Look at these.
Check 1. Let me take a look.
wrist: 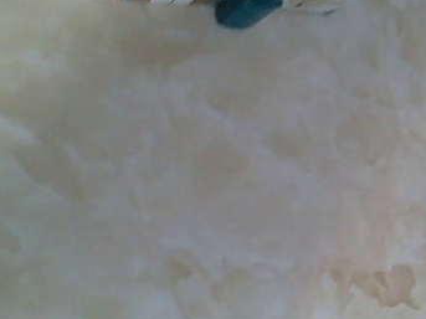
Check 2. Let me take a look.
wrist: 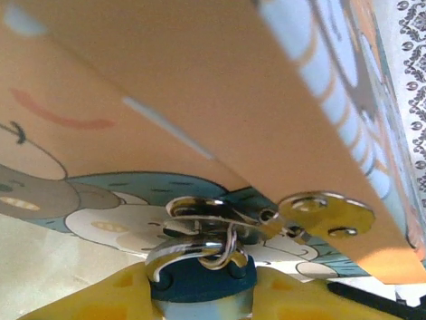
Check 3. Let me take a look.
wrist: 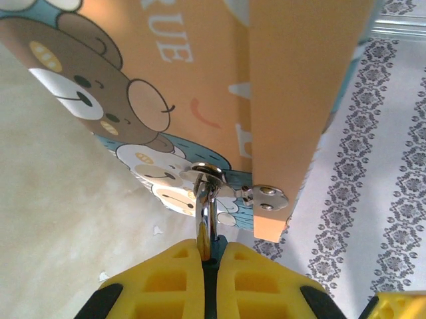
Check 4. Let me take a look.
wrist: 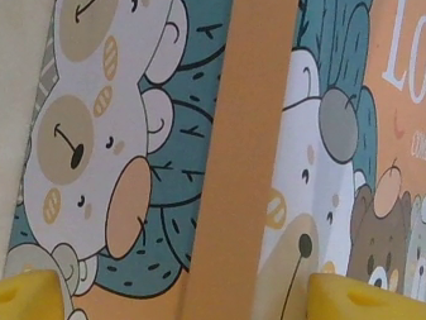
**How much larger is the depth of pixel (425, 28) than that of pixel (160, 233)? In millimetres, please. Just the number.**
48

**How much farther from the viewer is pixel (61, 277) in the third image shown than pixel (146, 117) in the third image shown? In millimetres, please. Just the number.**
39

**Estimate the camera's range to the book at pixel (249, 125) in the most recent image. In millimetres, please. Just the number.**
85

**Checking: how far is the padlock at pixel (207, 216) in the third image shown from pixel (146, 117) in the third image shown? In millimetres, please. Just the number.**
36

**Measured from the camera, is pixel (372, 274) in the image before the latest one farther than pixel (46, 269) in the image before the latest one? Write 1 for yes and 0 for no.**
1

